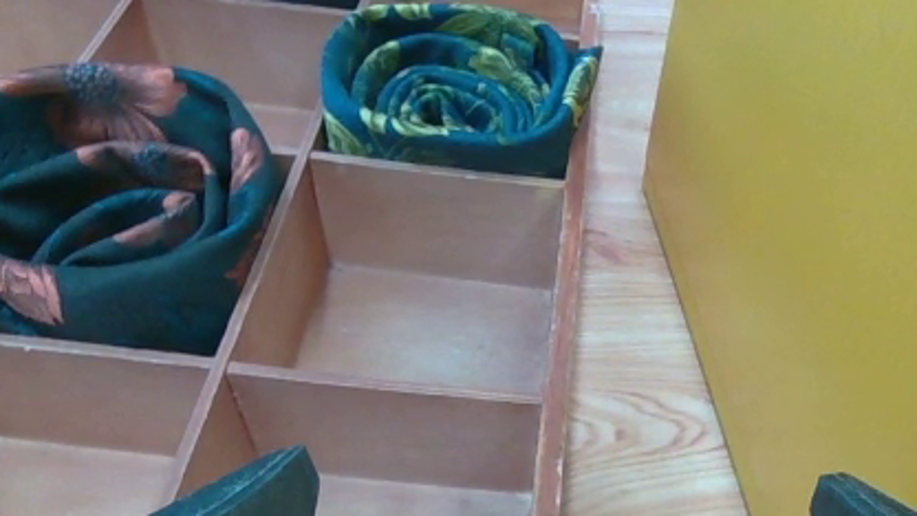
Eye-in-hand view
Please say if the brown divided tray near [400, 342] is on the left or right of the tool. left
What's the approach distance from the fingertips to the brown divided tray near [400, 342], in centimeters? roughly 10.7 centimeters
